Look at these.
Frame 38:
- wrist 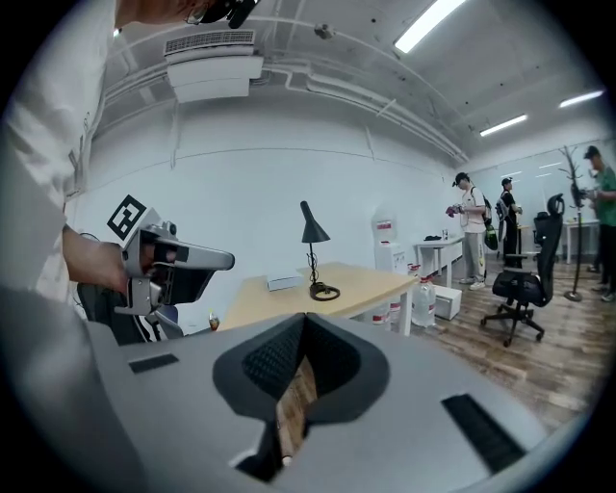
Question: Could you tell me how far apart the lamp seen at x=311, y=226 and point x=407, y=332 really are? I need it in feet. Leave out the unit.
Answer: 2.9

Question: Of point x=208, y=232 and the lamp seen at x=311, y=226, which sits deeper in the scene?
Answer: point x=208, y=232

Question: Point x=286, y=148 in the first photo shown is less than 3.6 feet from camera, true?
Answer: no

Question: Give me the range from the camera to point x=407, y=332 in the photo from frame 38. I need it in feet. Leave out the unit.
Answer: 2.4

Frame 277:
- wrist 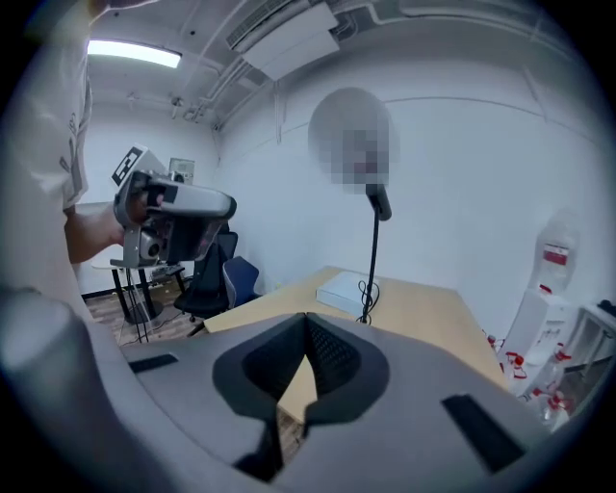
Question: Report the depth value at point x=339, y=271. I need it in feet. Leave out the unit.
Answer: 3.7

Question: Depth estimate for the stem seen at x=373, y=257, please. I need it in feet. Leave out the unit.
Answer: 1.2

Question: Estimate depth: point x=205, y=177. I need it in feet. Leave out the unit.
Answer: 7.8

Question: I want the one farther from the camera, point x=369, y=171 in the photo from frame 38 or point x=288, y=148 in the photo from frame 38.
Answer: point x=369, y=171 in the photo from frame 38

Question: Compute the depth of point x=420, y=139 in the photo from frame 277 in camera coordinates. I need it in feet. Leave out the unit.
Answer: 2.4

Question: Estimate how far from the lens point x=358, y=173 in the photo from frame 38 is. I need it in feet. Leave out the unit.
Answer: 6.0

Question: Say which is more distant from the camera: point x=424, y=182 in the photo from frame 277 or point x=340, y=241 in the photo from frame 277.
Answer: point x=340, y=241 in the photo from frame 277

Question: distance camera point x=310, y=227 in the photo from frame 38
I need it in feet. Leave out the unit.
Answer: 2.3

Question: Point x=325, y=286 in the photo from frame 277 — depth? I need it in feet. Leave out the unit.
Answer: 2.3

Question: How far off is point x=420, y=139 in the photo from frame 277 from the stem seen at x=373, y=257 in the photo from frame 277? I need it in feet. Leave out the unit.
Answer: 3.5

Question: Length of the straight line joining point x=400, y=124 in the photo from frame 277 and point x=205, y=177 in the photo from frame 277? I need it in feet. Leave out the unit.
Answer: 10.4

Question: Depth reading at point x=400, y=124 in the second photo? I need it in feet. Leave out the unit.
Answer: 2.6

